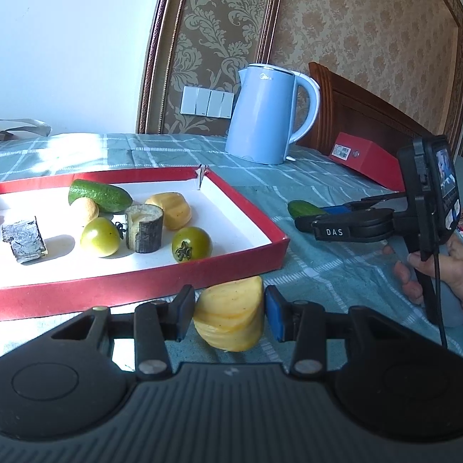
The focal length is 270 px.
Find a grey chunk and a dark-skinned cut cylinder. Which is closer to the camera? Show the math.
Grey chunk: pixel (24, 240), depth ≈ 16.4 cm
Dark-skinned cut cylinder: pixel (143, 227), depth ≈ 21.7 cm
Depths: 16.4 < 21.7
Answer: grey chunk
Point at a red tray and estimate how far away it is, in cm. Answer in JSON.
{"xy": [114, 288], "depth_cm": 15.9}
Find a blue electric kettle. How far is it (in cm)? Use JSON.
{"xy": [264, 114], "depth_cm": 56.0}
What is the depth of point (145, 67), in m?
0.627
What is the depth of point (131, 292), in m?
0.168
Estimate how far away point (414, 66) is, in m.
1.227
